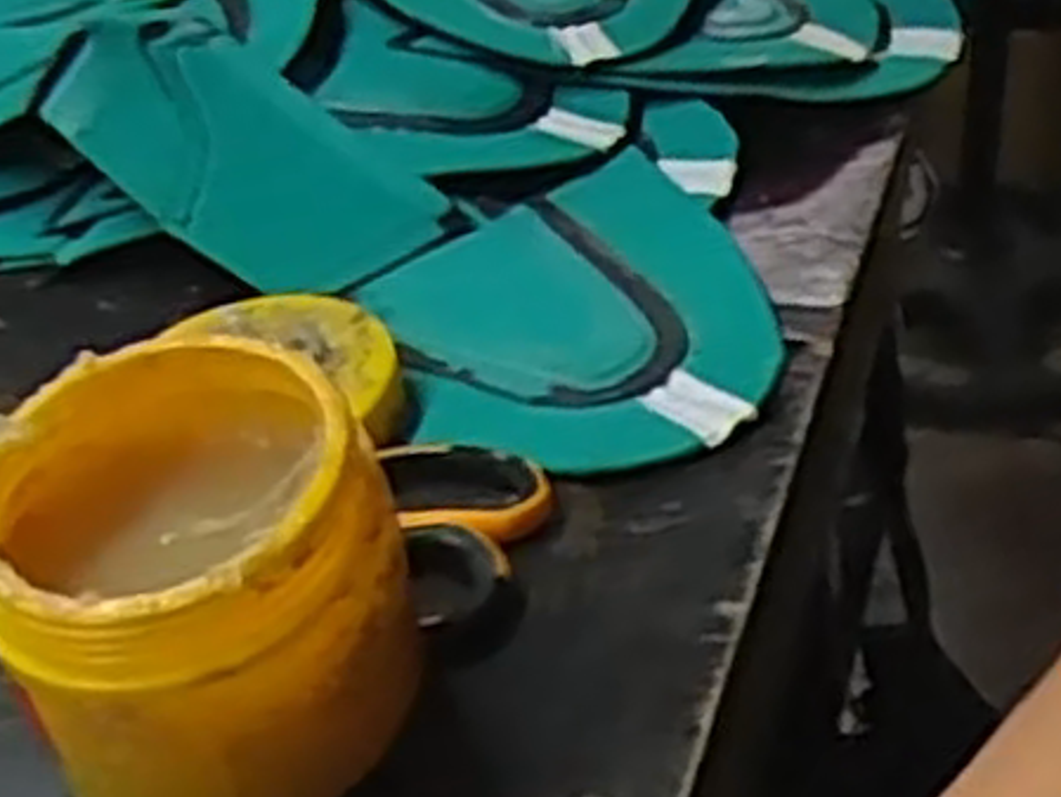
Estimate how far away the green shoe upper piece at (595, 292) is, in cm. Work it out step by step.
Opposite edges: (414, 434), (752, 263)
True span ≈ 13.1 cm
Span in the image = √((752 - 414)² + (434 - 263)²) = 379 px
Focal length ≈ 1650 px
Depth = focal length · true span / span in the image = 1650 · 13.1 / 379 = 57.0 cm
